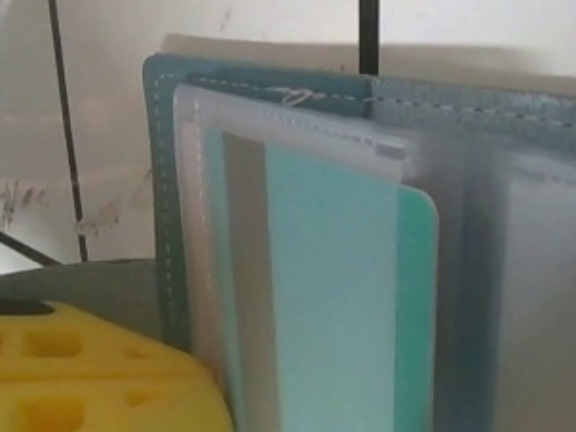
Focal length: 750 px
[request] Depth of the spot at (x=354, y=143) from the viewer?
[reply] 9.4 centimetres
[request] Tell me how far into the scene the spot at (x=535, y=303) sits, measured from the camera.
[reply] 8.0 centimetres
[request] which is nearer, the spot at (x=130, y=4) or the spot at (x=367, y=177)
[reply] the spot at (x=367, y=177)
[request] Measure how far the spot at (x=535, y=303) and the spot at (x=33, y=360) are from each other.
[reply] 8.8 centimetres
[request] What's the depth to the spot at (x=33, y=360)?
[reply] 13.2 centimetres
